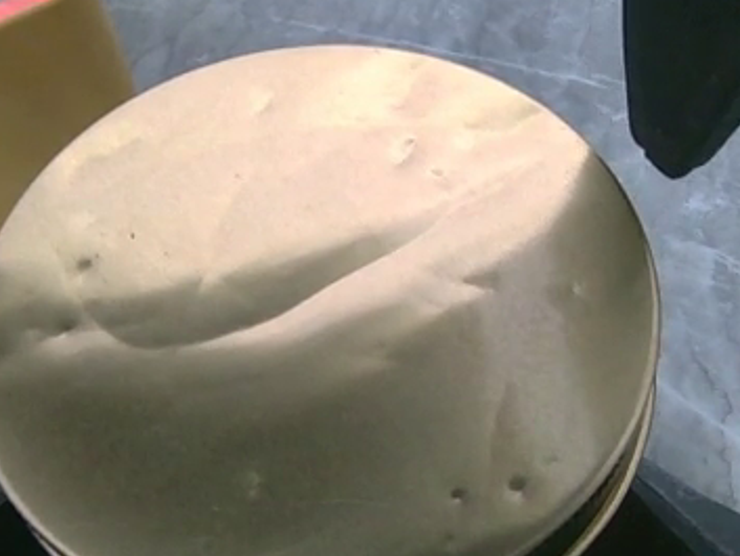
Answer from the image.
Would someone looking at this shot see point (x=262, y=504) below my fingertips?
yes

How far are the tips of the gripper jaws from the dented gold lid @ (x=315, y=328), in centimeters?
6.1

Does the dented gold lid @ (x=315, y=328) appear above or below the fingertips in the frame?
above

